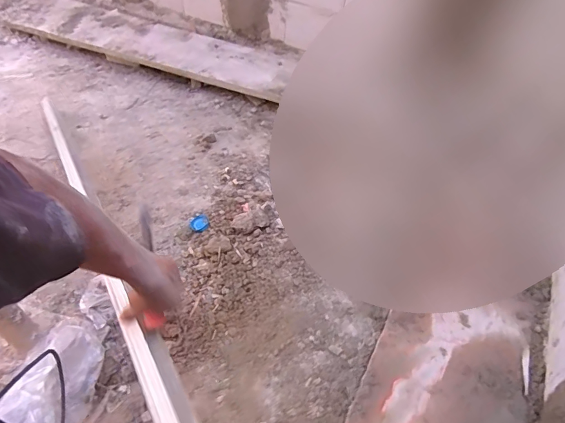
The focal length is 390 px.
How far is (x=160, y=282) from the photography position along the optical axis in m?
0.539

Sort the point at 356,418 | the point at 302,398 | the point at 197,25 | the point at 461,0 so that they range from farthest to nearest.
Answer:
the point at 197,25
the point at 461,0
the point at 302,398
the point at 356,418

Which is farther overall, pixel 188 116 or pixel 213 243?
pixel 188 116

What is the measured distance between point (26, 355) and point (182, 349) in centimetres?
33.2

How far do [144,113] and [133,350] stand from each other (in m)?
1.245

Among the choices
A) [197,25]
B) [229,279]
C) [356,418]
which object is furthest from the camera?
[197,25]

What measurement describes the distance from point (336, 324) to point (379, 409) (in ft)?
0.729

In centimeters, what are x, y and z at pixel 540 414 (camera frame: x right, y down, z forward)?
(49.2, 38.8, 73.8)

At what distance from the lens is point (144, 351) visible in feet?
1.978

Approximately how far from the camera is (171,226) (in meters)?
1.212

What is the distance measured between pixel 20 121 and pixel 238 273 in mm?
1105

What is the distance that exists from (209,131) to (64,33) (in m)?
1.019

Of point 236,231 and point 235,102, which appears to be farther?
point 235,102

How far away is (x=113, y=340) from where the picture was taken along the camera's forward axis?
0.954 metres

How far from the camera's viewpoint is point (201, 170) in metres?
1.387

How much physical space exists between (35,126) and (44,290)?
2.456 feet

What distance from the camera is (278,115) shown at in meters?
1.653

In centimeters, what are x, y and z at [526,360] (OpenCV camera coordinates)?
(51.9, 31.6, 82.4)

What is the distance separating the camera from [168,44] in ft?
5.816

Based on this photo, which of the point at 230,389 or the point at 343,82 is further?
the point at 343,82

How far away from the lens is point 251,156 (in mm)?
1444

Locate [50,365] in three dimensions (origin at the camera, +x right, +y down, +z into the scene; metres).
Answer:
(-0.487, 0.324, 0.813)

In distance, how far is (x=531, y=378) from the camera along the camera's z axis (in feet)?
2.606
